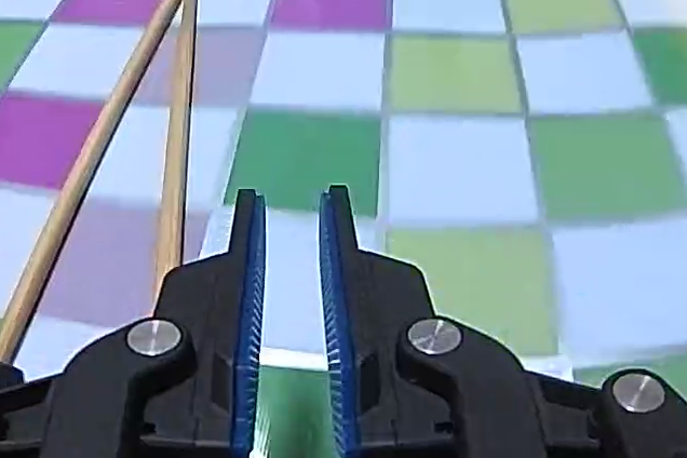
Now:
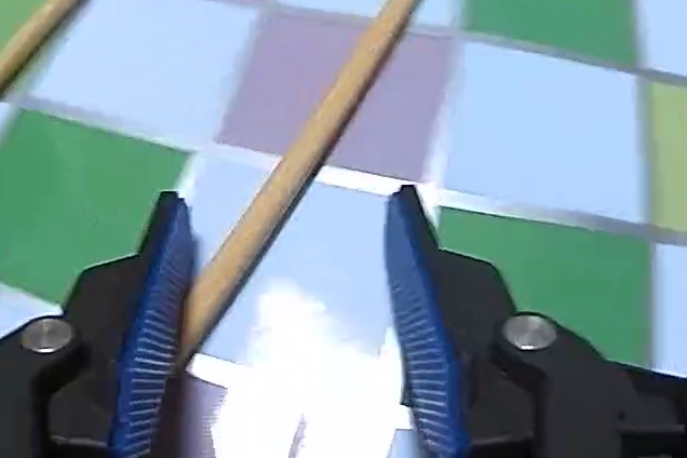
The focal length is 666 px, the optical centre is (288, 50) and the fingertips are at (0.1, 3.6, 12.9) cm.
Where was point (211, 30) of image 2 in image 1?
[26, 222]
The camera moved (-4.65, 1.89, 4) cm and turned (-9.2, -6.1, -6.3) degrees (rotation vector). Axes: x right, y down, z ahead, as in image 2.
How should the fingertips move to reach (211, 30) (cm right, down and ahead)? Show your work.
Match in image 1: (26, 222)
Lens distortion: too large to triangulate
Estimated depth ≈ 17.3 cm
Right of the camera = (x - centre x) × depth / focal length = (211 - 288) × 17.3 / 666 = -2.0 cm
Down from the camera = (y - centre y) × depth / focal length = (30 - 50) × 17.3 / 666 = -0.5 cm
Offset = (right, down, depth) - fingertips = (-2.0, -0.5, 17.3) - (0.1, 3.6, 12.9) = (-2.1, -4.1, 4.4) cm
Would closing now pinch that exact spot? no
